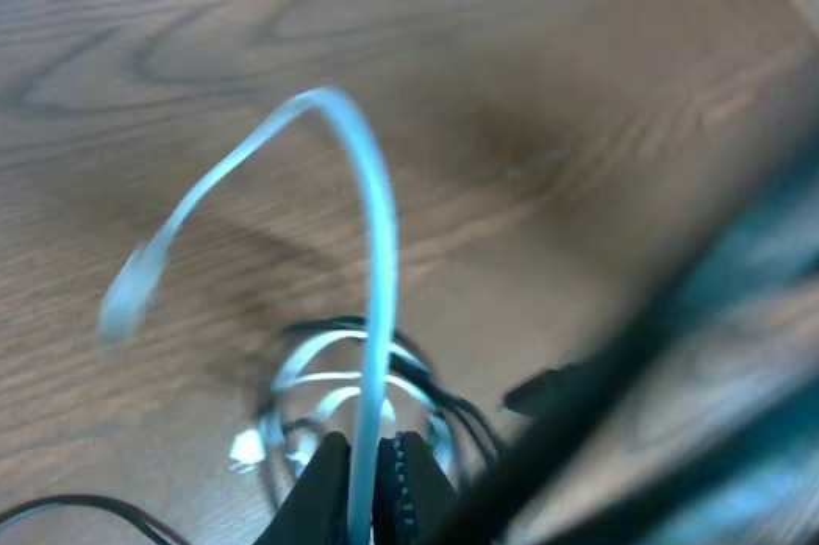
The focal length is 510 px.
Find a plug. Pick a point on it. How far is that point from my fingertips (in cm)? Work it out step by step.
Where the fingertips would meet: pixel (368, 461), depth ≈ 9.5 cm
Plug: pixel (132, 288), depth ≈ 35.7 cm
Forward = object depth - fingertip depth = 35.7 - 9.5 = 26.2 cm
Right of the fingertips ≈ -17.0 cm
Down from the fingertips ≈ -2.9 cm
Straight-line distance = √(forward² + right² + down²) = √(26.2² + (-17.0)² + (-2.9)²) = 31.4 cm
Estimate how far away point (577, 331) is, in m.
0.446
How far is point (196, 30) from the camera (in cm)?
42.1
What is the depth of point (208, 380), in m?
0.355
